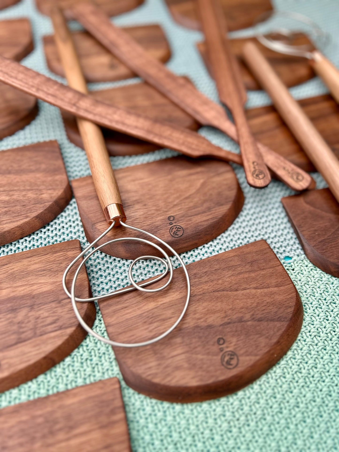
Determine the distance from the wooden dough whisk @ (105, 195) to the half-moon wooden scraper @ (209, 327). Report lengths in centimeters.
11.4 cm
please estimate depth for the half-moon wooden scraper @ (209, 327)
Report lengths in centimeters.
38.5 cm
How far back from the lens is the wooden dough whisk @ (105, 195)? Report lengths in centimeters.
41.4 cm
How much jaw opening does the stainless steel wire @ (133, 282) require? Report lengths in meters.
0.078 m
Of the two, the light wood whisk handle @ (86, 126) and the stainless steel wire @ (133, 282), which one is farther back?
The light wood whisk handle
